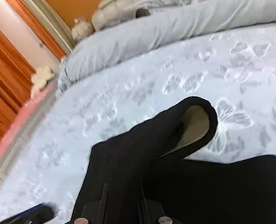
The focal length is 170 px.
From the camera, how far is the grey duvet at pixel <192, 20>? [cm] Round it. Depth: 70 centimeters.
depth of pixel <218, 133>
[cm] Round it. I'd say 29 centimeters.
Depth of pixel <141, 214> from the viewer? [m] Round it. It's 0.08 meters away.
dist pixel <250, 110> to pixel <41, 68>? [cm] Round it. 252 centimeters
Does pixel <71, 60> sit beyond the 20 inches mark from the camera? yes
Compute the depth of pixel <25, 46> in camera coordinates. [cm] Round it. Somewhere near 193 centimeters.
